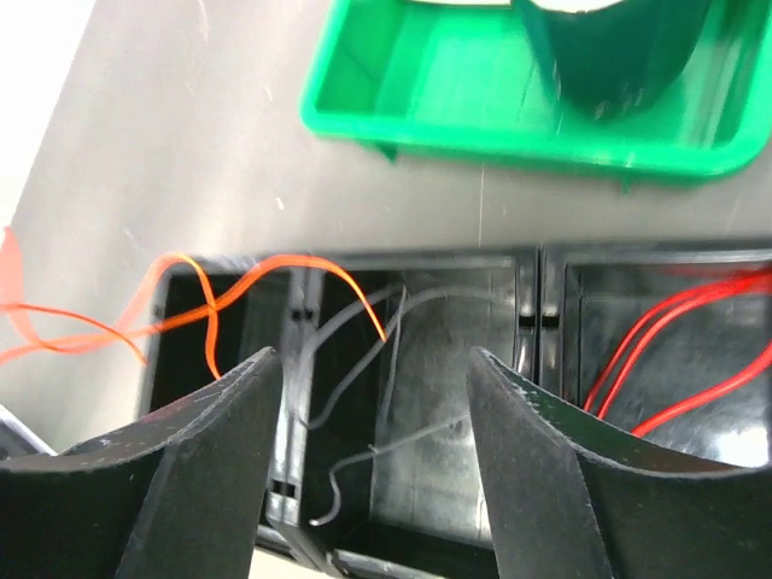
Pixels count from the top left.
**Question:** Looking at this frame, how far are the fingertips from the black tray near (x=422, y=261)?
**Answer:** Around 93 mm, I'd say.

